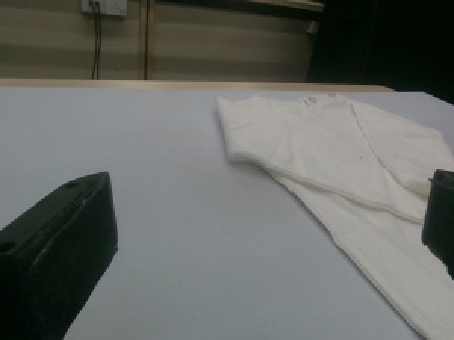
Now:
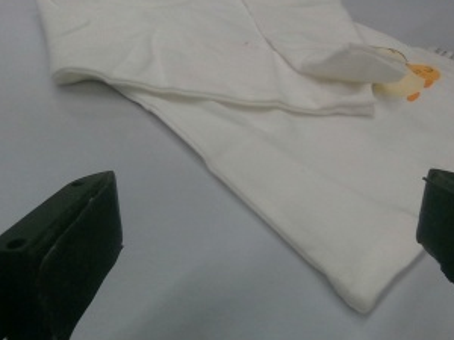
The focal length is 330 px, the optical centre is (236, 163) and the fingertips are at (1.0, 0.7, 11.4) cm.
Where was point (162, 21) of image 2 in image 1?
[298, 130]
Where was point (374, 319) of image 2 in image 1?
out of view
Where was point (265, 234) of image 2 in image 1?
[374, 297]
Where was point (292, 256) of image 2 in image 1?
[398, 319]
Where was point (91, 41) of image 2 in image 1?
[254, 136]
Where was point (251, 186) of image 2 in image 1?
[367, 261]
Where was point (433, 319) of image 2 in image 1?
out of view
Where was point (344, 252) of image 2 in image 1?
[442, 328]
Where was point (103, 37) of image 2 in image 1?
[261, 135]
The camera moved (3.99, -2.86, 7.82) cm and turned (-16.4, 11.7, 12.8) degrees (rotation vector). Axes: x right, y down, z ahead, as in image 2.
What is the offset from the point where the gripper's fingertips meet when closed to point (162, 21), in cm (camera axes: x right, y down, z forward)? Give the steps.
Same point in image 1: (298, 130)
Lens distortion: small
With the camera's turn undone = (298, 130) rotated by (16.4, -11.7, -12.8) degrees = (212, 24)
Parallax in x = 212 − 162 = 50 px
Pixels from centre = 212 − 236 = -24 px
Depth = (focal length × move right − pixels from centre × move ahead) ÷ parallax = (330 × 3.99 − (-24) × 7.82) ÷ 50 = (1316.7 − (-187.68)) ÷ 50 = 1504.38 ÷ 50 = 30.1 cm
Right of the camera = (x − centre x) × depth ÷ focal length = (162 − 236) × 30.1 ÷ 330 = -6.7 cm
Down from the camera = (y − centre y) × depth ÷ focal length = (21 − 163) × 30.1 ÷ 330 = -13.0 cm
Offset = (right, down, depth) − fingertips = (-6.7, -13.0, 30.1) − (1.0, 0.7, 11.4) = (-7.7, -13.7, 18.7) cm
Between the fingers? no
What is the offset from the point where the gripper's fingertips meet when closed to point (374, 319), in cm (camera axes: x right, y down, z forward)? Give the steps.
Same point in image 1: out of view, so can't triangulate
Depth by eye ≈ 13.1 cm
Right of the camera = (x − centre x) × depth ÷ focal length = (374 − 236) × 13.1 ÷ 330 = 5.5 cm
Down from the camera = (y − centre y) × depth ÷ focal length = (319 − 163) × 13.1 ÷ 330 = 6.2 cm
Offset = (right, down, depth) − fingertips = (5.5, 6.2, 13.1) − (1.0, 0.7, 11.4) = (4.5, 5.5, 1.7) cm
Between the fingers? no
